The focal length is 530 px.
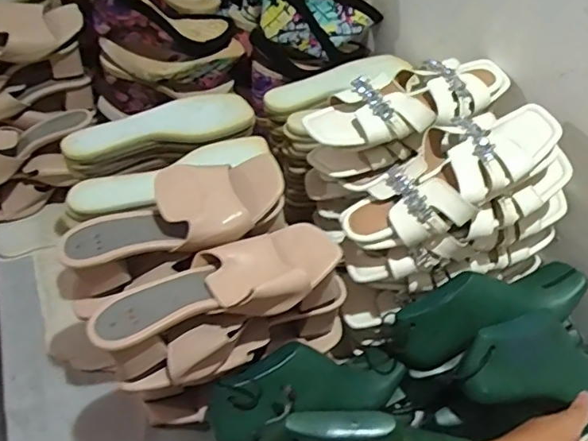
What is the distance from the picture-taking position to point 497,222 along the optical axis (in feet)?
1.856

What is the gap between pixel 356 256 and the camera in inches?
23.17

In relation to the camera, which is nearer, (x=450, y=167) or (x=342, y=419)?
(x=342, y=419)

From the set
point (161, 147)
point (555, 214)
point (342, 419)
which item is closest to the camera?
point (342, 419)

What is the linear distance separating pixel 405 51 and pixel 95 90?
0.497 metres

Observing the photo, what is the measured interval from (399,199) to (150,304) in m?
0.268

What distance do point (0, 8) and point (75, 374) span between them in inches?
20.45

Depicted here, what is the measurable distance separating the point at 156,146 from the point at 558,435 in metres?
0.533

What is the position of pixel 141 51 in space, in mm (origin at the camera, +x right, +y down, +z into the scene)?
(-225, -249, 774)

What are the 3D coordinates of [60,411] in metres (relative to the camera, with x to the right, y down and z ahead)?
(-0.277, 0.226, 0.635)

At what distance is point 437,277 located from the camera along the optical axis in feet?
2.042

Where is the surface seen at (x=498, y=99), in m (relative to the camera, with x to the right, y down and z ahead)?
(0.247, -0.146, 0.645)

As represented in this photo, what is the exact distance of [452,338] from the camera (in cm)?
58.5

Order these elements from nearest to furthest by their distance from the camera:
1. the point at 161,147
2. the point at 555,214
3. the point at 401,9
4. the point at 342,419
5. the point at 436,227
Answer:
the point at 342,419 < the point at 436,227 < the point at 555,214 < the point at 161,147 < the point at 401,9

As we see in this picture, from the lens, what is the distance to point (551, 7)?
0.570m

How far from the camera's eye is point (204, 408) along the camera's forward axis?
22.57 inches

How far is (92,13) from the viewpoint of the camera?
28.26 inches

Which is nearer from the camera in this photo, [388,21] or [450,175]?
[450,175]

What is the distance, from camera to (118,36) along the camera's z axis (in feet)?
2.425

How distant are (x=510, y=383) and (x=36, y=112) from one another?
746mm

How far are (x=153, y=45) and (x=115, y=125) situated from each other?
16.5 cm

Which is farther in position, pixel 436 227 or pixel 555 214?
pixel 555 214

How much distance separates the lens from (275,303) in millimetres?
493
